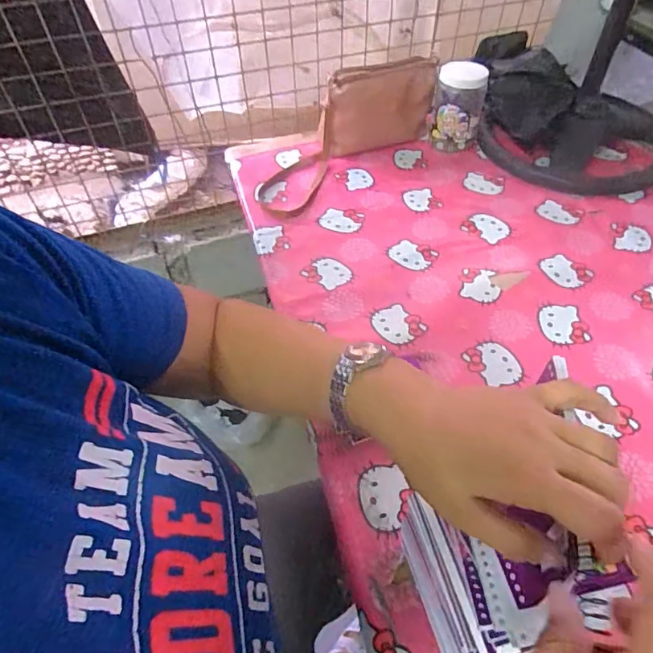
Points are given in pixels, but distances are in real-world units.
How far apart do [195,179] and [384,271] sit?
22.52 inches

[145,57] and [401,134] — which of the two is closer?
[145,57]

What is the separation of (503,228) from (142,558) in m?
0.818

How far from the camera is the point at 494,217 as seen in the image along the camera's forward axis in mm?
901

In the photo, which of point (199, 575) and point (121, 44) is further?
point (121, 44)

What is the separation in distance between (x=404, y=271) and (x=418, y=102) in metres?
0.453

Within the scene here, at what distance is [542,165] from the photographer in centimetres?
100.2

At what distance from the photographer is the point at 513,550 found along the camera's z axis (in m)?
0.254

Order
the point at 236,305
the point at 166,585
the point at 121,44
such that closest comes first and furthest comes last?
1. the point at 166,585
2. the point at 236,305
3. the point at 121,44

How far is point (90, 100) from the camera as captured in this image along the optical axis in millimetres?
944

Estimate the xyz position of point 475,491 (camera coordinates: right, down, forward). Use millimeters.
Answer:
(78, 87, 251)

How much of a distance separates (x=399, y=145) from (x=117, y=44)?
1.949 feet

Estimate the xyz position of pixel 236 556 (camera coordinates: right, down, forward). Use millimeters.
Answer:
(-56, 141, 295)

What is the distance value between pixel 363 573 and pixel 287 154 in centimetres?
85.4

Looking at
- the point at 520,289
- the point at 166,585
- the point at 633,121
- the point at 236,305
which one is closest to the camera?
the point at 166,585

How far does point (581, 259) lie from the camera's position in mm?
827

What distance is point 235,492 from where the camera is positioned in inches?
12.73

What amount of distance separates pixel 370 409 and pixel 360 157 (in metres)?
0.876

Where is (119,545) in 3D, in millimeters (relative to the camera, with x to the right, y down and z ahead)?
(-103, 109, 238)

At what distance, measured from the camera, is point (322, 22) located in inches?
38.88

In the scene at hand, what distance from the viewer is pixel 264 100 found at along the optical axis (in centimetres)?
105.6

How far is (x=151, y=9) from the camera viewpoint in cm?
86.3
